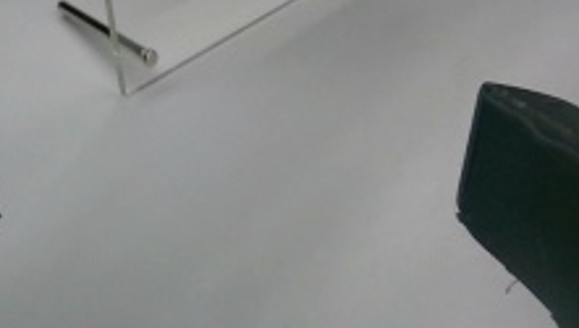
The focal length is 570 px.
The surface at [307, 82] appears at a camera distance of 26.4 cm.
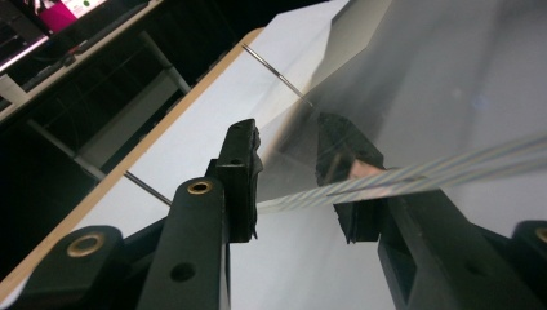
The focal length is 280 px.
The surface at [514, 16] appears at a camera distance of 26.5 cm.
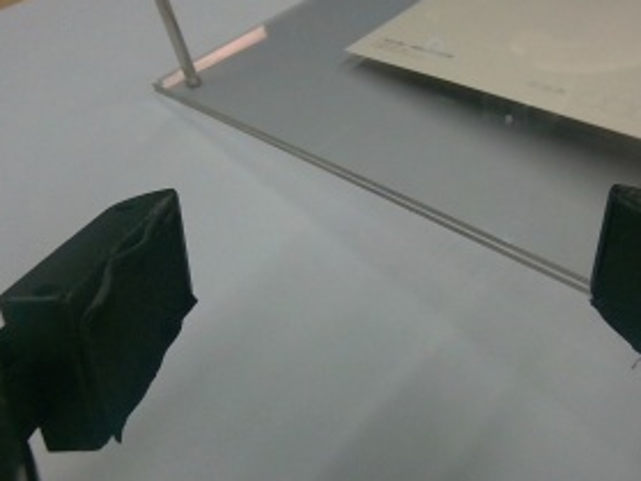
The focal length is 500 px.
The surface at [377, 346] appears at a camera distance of 14.8 cm.
